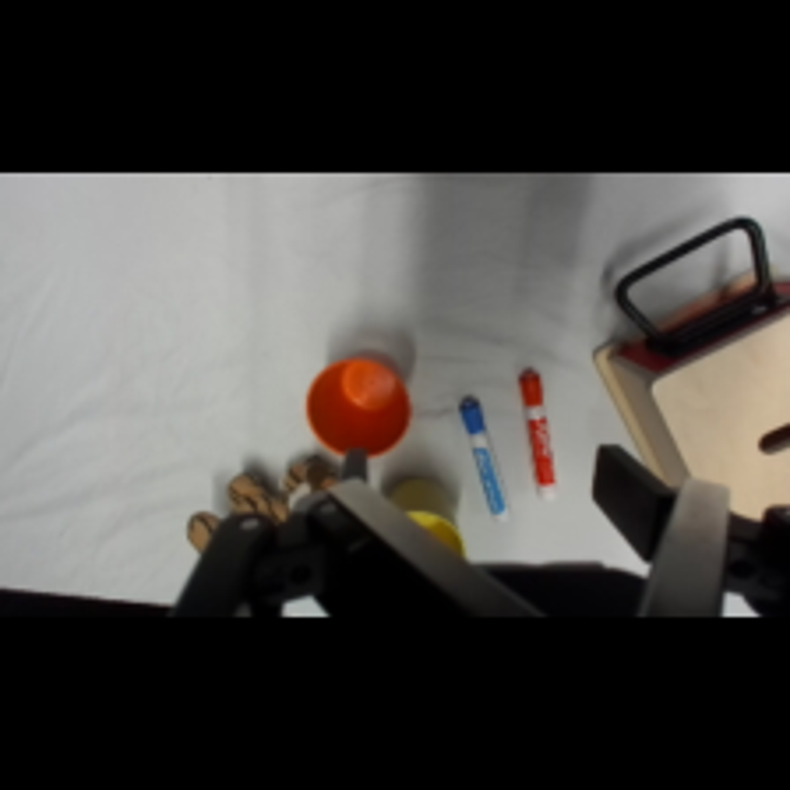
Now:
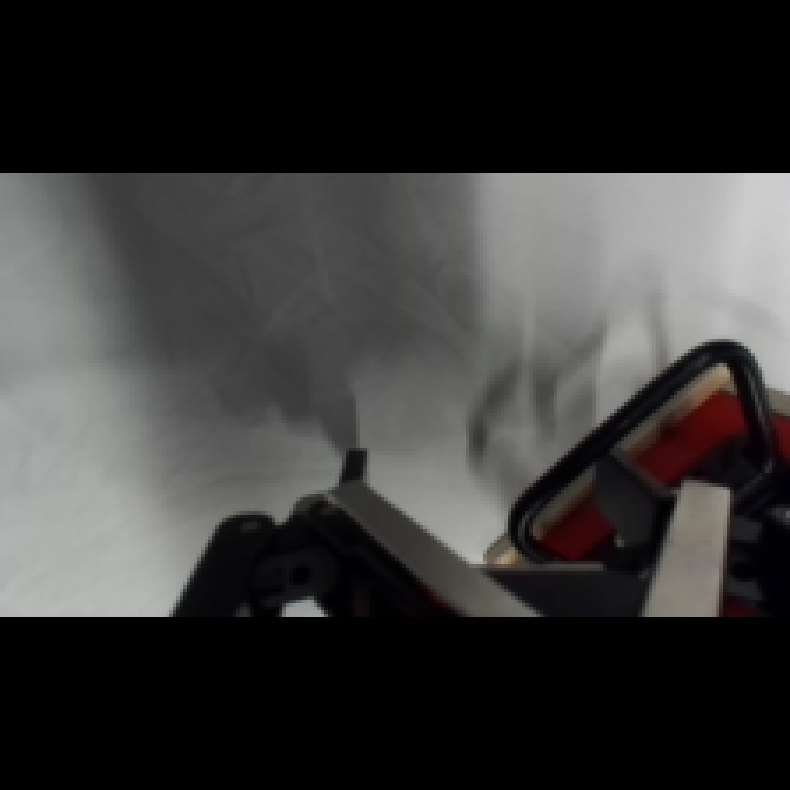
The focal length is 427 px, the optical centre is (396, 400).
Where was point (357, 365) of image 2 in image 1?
[553, 212]
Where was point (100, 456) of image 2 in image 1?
[440, 222]
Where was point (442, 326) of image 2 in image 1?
[596, 204]
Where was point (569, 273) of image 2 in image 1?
[666, 193]
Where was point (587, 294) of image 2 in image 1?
[673, 206]
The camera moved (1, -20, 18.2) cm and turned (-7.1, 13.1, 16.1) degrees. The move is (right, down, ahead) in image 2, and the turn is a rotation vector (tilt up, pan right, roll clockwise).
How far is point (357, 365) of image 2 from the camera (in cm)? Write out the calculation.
Same point in image 1: (553, 212)
Lens distortion: small
Without the rotation = (553, 212) rotated by (7.1, -13.1, -16.1) degrees = (391, 131)
Disparity in y = 131 − 365 = -234 px
Pixels from centre = 131 − 400 = -269 px
Depth = (focal length × move down − pixels from centre × move ahead) ÷ disparity = (427 × (-20) − (-269) × 18.2) ÷ (-234) = (-8540 − (-4895.8)) ÷ (-234) = -3644.2 ÷ (-234) = 15.6 cm
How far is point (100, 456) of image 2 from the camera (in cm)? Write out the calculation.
Same point in image 1: (440, 222)
Lens distortion: small
Without the rotation = (440, 222) rotated by (7.1, -13.1, -16.1) degrees = (279, 161)
Disparity in y = 161 − 456 = -295 px
Pixels from centre = 161 − 400 = -239 px
Depth = (focal length × move down − pixels from centre × move ahead) ÷ disparity = (427 × (-20) − (-239) × 18.2) ÷ (-295) = (-8540 − (-4349.8)) ÷ (-295) = -4190.2 ÷ (-295) = 14.2 cm
